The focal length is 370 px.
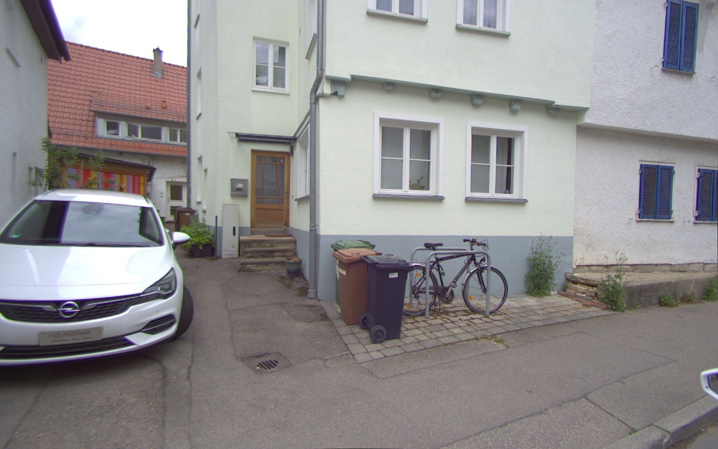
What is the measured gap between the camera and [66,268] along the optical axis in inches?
124

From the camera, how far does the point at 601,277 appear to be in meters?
6.08

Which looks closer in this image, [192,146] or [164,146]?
[192,146]

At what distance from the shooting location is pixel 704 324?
17.2 feet

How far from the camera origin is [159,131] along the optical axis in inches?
717

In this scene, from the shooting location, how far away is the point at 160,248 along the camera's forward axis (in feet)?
13.5

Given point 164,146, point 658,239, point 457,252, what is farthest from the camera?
point 164,146

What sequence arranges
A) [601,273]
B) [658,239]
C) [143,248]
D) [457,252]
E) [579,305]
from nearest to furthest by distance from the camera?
1. [143,248]
2. [457,252]
3. [579,305]
4. [601,273]
5. [658,239]

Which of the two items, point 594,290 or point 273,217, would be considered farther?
point 273,217

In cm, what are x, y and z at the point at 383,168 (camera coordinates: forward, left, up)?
(646, -39, 99)

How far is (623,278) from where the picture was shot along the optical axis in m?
6.01

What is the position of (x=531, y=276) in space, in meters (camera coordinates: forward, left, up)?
(6.64, -3.07, -0.85)

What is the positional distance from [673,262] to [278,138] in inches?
356

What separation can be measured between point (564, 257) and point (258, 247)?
598 cm

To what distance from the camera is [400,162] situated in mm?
6030

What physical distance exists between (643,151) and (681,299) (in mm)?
2829

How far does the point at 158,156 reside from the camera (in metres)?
18.1

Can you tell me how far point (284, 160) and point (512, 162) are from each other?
206 inches

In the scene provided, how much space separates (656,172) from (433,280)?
5.82 metres

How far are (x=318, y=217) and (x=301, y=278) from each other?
1440mm

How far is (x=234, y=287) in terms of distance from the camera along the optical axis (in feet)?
19.6

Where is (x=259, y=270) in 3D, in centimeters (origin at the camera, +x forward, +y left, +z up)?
(707, 197, -80)
